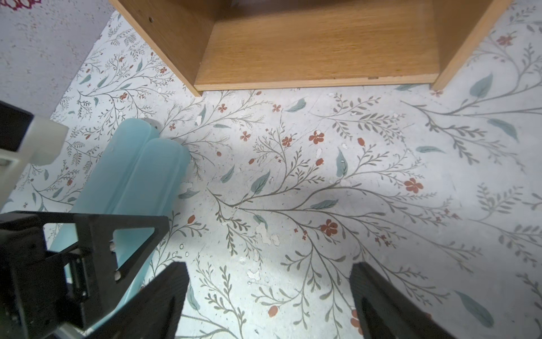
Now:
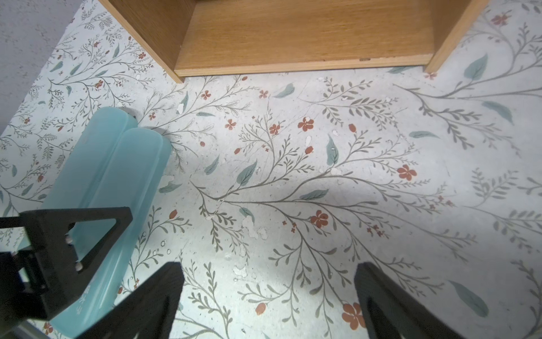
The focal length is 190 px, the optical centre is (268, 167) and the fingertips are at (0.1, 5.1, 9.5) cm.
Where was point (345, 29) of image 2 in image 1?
[354, 49]
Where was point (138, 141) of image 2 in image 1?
[159, 151]
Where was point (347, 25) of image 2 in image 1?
[356, 45]
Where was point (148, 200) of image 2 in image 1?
[168, 205]
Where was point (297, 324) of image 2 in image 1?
[308, 327]
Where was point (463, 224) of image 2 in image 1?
[468, 237]
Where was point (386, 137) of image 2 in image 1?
[393, 151]
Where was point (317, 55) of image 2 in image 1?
[328, 73]
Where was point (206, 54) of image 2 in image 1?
[224, 70]
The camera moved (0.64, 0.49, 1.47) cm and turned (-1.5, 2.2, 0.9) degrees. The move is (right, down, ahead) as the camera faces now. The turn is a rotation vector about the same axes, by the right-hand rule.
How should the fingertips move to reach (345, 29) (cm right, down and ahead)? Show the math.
Match in image 1: (354, 49)
Lens distortion: small, but non-square pixels can throw off triangulation
Depth ≈ 21.7 cm
Right of the camera ≈ 8.8 cm
Down from the camera ≈ -14.7 cm
Offset = (right, down, depth) - fingertips = (8.8, -14.7, 21.7) - (0.1, 5.1, 9.5) = (8.7, -19.8, 12.2) cm
Would closing now pinch that exact spot? no
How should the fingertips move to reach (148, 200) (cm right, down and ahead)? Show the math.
Match in image 1: (168, 205)
Lens distortion: small
With the camera's turn undone = (168, 205) rotated by (1.5, -2.2, -0.9) degrees = (160, 202)
Shift in x = 160 - 148 = 12 px
Pixels from centre = 160 - 268 = -108 px
Depth = (focal length * move right - pixels from centre * move ahead) / shift = (190 * 0.64 - (-108) * 1.47) / 12 = (121.6 - (-158.76)) / 12 = 280.36 / 12 = 23.4 cm
Right of the camera ≈ -14.8 cm
Down from the camera ≈ 3.8 cm
Offset = (right, down, depth) - fingertips = (-14.8, 3.8, 23.4) - (0.1, 5.1, 9.5) = (-14.9, -1.3, 13.9) cm
Would closing now pinch that exact spot? no
